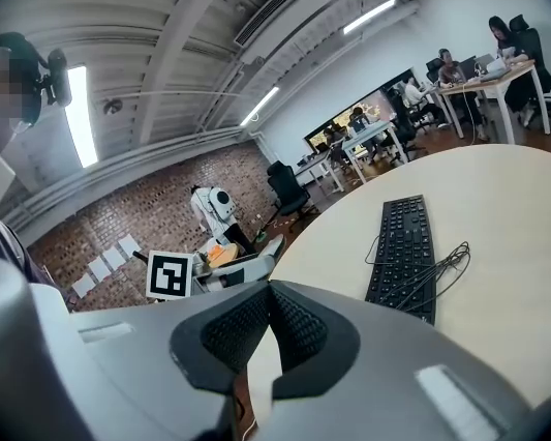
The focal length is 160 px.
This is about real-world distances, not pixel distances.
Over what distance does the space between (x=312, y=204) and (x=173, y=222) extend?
2.650 meters

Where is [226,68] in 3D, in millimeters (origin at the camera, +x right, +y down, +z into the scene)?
(-779, -2413, 1771)

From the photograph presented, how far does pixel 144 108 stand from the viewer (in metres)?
1.310

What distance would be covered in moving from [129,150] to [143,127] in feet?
2.780

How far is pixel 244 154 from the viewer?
13.800ft

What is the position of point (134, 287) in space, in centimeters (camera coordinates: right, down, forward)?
(-195.8, 99.2, 167.8)

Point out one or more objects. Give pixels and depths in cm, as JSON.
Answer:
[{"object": "keyboard", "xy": [404, 253], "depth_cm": 27.8}]

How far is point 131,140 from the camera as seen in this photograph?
178.4cm

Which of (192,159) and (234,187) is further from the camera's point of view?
(234,187)

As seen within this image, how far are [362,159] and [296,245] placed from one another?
3.878 meters

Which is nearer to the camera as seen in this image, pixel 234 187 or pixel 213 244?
pixel 213 244

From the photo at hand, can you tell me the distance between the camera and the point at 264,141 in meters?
4.511

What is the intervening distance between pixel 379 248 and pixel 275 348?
338 millimetres

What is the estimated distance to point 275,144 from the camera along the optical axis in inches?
180.24

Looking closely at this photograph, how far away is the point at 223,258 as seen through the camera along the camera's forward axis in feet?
3.936

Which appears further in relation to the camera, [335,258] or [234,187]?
[234,187]

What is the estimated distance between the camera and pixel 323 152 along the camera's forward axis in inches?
129.16

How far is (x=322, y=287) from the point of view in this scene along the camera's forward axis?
398 millimetres
